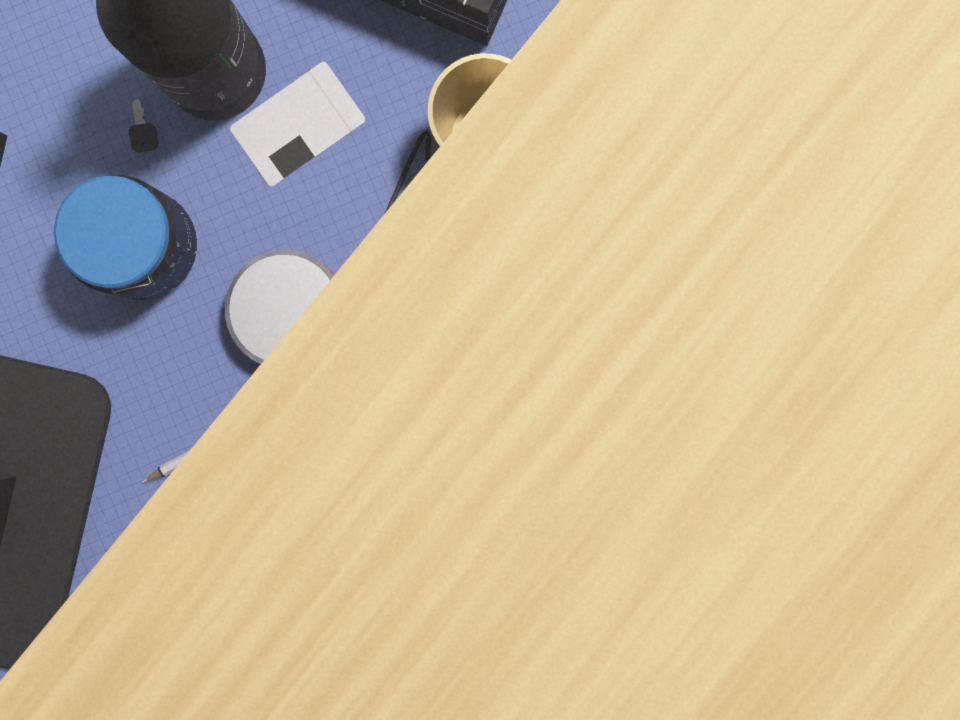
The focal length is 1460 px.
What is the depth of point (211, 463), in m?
0.386
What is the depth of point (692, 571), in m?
0.385
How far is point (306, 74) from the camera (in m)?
1.069
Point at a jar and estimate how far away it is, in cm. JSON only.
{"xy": [125, 237], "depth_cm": 96.8}
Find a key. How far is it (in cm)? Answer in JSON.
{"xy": [142, 131], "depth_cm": 106.6}
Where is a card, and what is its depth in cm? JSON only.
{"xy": [297, 123], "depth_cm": 106.8}
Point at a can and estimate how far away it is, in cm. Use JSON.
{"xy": [271, 298], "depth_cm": 103.2}
